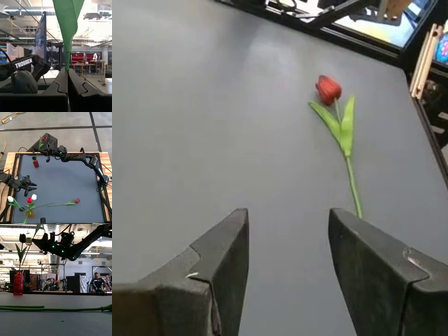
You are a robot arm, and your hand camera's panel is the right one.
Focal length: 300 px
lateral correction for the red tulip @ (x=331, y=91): Right 4 inches.
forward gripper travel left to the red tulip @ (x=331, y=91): 15 inches.
